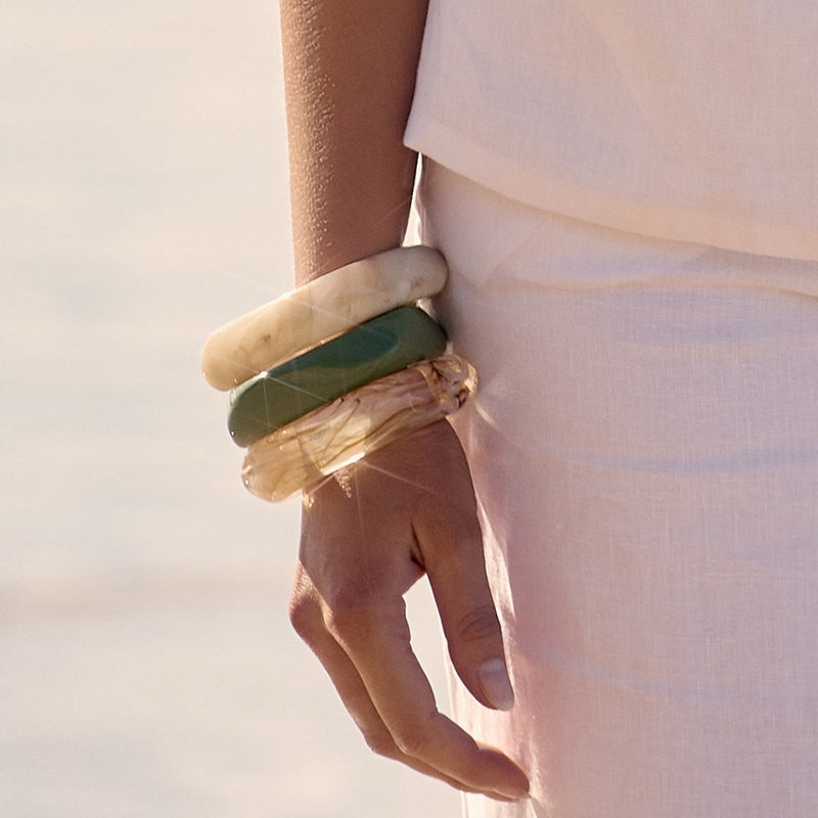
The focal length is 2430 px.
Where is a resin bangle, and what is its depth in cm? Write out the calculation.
Pixel: (320, 312)
Edge pixels: (201, 367), (441, 257)
Size in the image = sqrt((441 - 201)^2 + (367 - 257)^2) = 264 px
Real size: about 8.9 cm
Depth = focal length * real size / size in the image = 2430 * 8.9 / 264 = 81.9 cm
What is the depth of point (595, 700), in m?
0.808
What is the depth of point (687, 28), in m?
0.760
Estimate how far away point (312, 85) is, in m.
0.830
